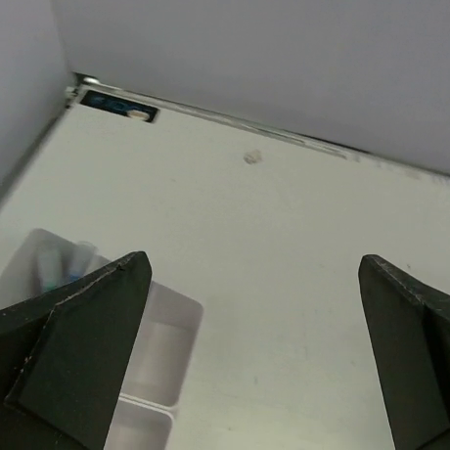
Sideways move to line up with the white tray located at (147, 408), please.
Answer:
Left by 86mm
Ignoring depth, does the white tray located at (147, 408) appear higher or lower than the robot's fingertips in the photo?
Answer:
Lower
